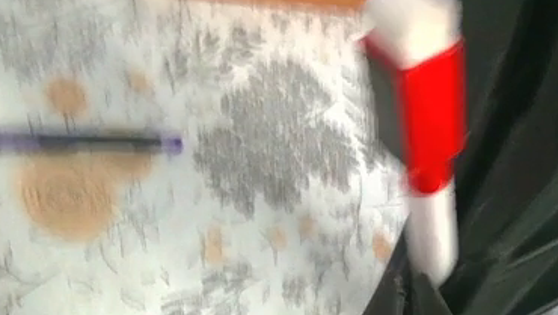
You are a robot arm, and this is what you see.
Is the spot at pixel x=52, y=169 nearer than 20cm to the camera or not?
no

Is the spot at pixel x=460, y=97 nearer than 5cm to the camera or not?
no

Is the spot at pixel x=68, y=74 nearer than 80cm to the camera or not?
yes

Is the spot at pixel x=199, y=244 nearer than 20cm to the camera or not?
no

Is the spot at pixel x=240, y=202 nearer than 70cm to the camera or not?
yes

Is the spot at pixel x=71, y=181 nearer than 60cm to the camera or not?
yes

